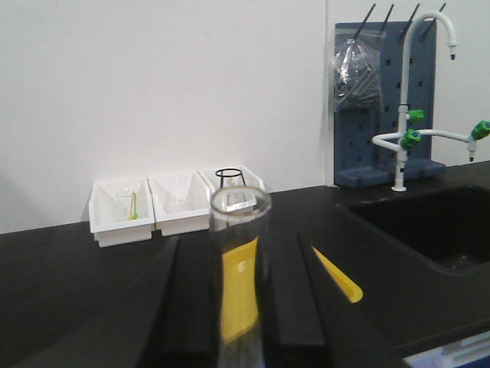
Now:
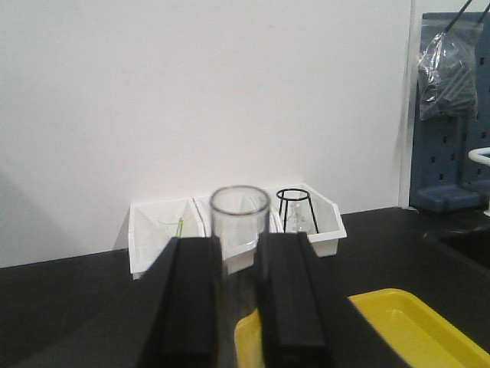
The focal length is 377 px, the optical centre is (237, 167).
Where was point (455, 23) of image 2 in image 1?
[361, 31]
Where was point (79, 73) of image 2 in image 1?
[46, 74]
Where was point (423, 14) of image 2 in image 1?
[336, 24]
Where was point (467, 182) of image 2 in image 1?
[382, 163]
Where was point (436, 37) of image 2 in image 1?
[347, 43]
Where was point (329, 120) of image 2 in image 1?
[262, 112]
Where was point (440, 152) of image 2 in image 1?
[357, 138]
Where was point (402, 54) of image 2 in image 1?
[321, 57]
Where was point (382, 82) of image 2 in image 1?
[305, 80]
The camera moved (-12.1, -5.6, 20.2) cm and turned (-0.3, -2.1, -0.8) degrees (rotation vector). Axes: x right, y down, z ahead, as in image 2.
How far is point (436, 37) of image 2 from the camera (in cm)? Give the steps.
Same point in image 1: (347, 43)
Lens distortion: small
With the camera's turn undone = (347, 43) rotated by (0.3, 2.1, 0.8) degrees = (364, 41)
Disparity in x = 364 - 436 = -72 px
Pixels from centre = 364 - 237 = 127 px
Depth = (focal length * move right - pixels from centre * move ahead) / disparity = (377 * (-12.1) - 127 * 20.2) / (-72) = (-4561.7 - 2565.4) / (-72) = -7127.1 / (-72) = 99.0 cm
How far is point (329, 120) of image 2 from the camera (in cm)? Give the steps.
Same point in image 1: (262, 112)
Lens distortion: small
With the camera's turn undone = (262, 112) rotated by (0.3, 2.1, 0.8) degrees = (277, 110)
Disparity in x = 277 - 329 = -52 px
Pixels from centre = 277 - 237 = 40 px
Depth = (focal length * move right - pixels from centre * move ahead) / disparity = (377 * (-12.1) - 40 * 20.2) / (-52) = (-4561.7 - 808) / (-52) = -5369.7 / (-52) = 103.3 cm
